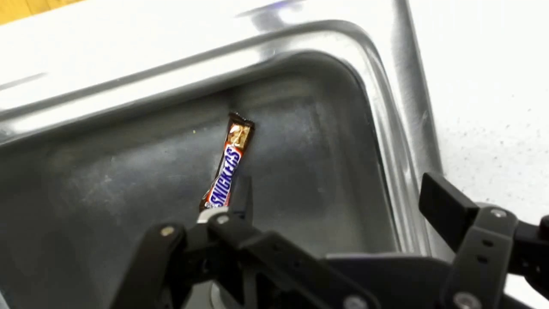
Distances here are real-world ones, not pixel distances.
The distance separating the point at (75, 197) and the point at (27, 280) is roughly 10 cm.
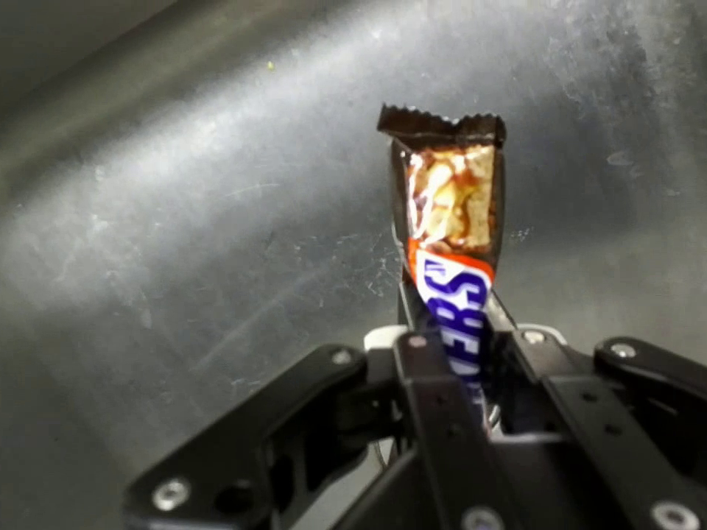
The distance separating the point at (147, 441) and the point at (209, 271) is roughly 11 cm.
